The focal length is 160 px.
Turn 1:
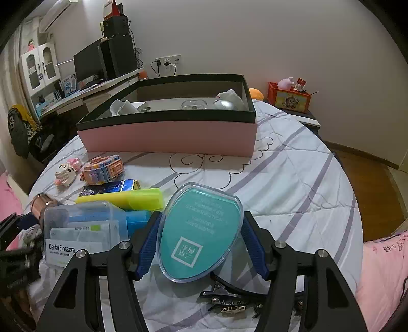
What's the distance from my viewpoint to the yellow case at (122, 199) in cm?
approximately 13.0 centimeters
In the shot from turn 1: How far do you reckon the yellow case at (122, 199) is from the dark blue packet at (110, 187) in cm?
approximately 3.5 centimeters
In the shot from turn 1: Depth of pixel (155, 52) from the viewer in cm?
approximately 101.8 centimeters
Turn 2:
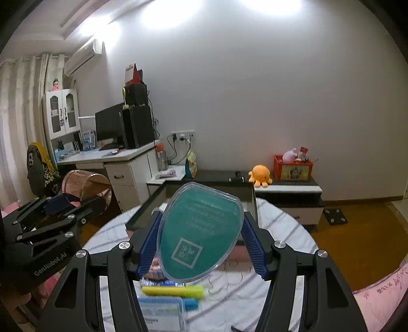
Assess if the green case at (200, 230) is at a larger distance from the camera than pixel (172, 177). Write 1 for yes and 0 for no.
0
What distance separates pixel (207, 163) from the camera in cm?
approximately 151.6 centimeters
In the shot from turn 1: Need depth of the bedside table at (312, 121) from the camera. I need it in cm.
approximately 86.6 centimeters
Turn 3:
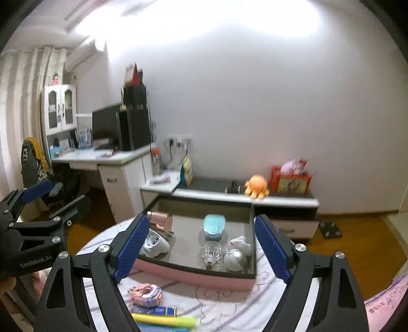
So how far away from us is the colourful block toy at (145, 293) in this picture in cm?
approximately 19.5 centimeters
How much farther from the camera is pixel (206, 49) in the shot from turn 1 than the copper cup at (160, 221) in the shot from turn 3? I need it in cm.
61.8 centimeters
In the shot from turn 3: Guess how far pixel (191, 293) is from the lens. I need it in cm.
approximately 22.3 centimeters
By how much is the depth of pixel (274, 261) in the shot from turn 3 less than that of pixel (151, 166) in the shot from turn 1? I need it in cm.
10.8 centimeters
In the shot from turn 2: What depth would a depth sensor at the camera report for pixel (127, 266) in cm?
approximately 6.1 centimeters
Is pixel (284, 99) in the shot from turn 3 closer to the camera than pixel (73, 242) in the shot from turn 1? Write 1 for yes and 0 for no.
0
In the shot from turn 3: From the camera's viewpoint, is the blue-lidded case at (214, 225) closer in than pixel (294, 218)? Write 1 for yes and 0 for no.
1
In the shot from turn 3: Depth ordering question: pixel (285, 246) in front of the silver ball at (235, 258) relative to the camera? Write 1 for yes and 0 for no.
1
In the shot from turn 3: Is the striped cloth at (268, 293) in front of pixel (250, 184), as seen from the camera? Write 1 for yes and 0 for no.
1
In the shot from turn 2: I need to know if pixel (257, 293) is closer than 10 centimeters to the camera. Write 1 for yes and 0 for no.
0
